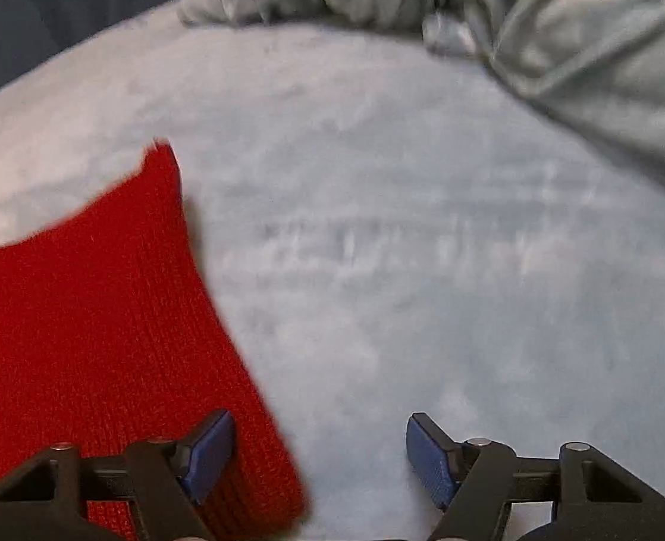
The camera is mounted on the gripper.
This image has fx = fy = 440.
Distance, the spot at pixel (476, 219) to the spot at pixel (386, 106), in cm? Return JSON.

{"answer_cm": 16.9}

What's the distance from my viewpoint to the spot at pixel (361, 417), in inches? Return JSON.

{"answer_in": 7.9}

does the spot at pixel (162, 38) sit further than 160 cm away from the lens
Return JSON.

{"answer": false}

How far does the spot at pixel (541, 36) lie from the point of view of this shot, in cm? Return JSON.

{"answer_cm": 30.8}

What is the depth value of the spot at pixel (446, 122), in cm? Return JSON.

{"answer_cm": 35.8}

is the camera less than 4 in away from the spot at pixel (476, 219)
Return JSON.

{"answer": false}

